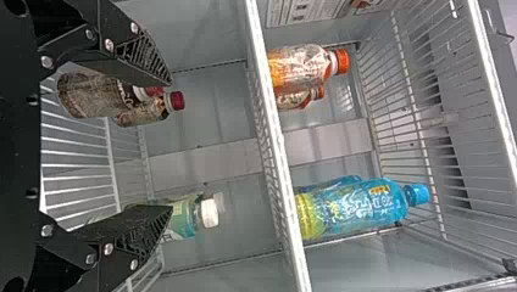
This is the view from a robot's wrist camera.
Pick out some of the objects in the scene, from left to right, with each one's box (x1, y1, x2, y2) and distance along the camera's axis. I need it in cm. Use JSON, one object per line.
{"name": "dark bottle with red cap", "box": [57, 73, 165, 118], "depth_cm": 35.2}
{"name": "dark bottle with red cap", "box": [117, 91, 185, 128], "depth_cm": 49.4}
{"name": "green bottle with white cap", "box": [154, 193, 222, 241], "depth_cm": 37.4}
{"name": "orange-capped bottle", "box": [268, 44, 350, 96], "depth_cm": 37.5}
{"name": "orange-capped bottle", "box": [276, 86, 324, 112], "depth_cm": 51.5}
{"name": "blue plastic bottle", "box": [293, 175, 362, 195], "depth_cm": 49.5}
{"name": "blue plastic bottle", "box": [295, 179, 430, 240], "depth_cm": 35.6}

